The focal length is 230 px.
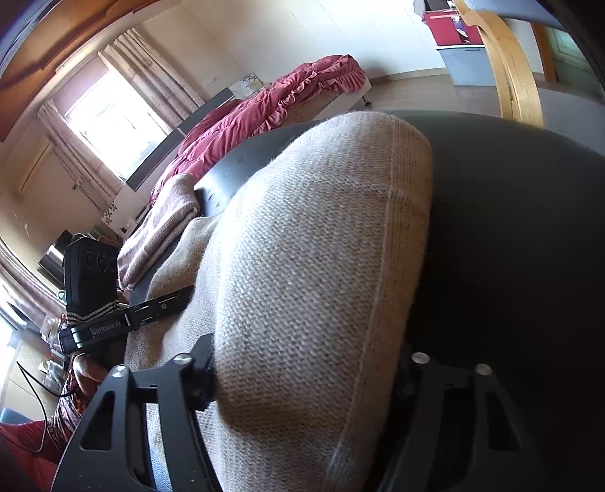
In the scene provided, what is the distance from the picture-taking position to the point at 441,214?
12.9cm

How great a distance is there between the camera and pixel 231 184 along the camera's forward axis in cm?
40.8

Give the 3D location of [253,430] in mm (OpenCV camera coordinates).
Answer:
(-16, 62, 64)

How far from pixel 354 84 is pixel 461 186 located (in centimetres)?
170.6

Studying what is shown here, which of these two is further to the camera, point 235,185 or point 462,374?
point 235,185

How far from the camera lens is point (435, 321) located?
0.097m

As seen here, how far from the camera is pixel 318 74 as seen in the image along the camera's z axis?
1.148m

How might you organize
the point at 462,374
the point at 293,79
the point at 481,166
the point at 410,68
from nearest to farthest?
the point at 462,374 < the point at 481,166 < the point at 293,79 < the point at 410,68

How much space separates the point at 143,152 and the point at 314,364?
328.8cm

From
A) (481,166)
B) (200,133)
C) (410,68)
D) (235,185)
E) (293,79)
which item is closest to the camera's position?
(481,166)

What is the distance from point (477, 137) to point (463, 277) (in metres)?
0.143

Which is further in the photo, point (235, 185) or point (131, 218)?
point (131, 218)

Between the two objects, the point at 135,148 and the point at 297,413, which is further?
the point at 135,148

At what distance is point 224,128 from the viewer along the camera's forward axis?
1.044m

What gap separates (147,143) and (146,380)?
328.3 centimetres

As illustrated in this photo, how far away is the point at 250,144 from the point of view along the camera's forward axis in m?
0.538

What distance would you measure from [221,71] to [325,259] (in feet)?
12.263

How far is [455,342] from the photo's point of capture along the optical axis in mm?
85

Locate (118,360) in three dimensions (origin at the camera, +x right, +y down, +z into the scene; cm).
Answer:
(-18.3, 10.8, 16.8)

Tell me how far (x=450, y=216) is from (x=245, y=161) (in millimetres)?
429

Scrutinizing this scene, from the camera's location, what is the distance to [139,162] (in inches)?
90.98

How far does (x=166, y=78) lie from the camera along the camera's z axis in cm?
200.3

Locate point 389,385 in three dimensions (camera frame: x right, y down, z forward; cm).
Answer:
(3.2, 4.6, 6.9)
